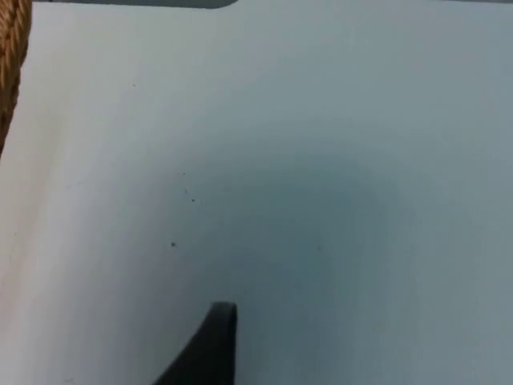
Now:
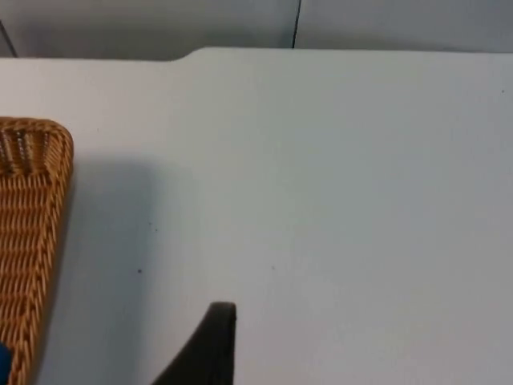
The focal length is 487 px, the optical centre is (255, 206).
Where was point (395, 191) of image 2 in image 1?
[471, 169]
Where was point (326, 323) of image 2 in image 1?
[381, 320]
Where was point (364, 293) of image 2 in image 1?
[427, 288]
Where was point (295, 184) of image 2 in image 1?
[354, 156]
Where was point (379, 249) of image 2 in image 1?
[448, 237]
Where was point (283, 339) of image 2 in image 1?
[332, 334]
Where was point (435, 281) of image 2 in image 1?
[511, 279]
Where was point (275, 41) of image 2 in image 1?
out of view
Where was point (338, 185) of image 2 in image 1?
[404, 159]
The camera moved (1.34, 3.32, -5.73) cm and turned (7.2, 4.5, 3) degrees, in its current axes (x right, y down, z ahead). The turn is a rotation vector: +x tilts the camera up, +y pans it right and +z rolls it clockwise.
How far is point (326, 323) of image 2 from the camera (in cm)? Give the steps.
Same point in image 1: (381, 320)
Lens distortion: small
Corrected for the turn = (381, 320) rotated by (-7.2, -4.5, -3) degrees = (352, 378)
Disparity in y = 378 - 323 = 55 px
Pixels from centre = 378 - 206 = 172 px
Depth = (focal length * move down - pixels from centre * move ahead) / disparity = (487 * 3.32 - 172 * (-5.73)) / 55 = (1616.84 - (-985.56)) / 55 = 2602.4 / 55 = 47.3 cm
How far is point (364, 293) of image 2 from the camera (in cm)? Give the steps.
Same point in image 1: (427, 288)
Lens distortion: small
Corrected for the turn = (427, 288) rotated by (-7.2, -4.5, -3) degrees = (395, 341)
Disparity in y = 341 - 293 = 48 px
Pixels from centre = 341 - 206 = 135 px
Depth = (focal length * move down - pixels from centre * move ahead) / disparity = (487 * 3.32 - 135 * (-5.73)) / 48 = (1616.84 - (-773.55)) / 48 = 2390.39 / 48 = 49.8 cm
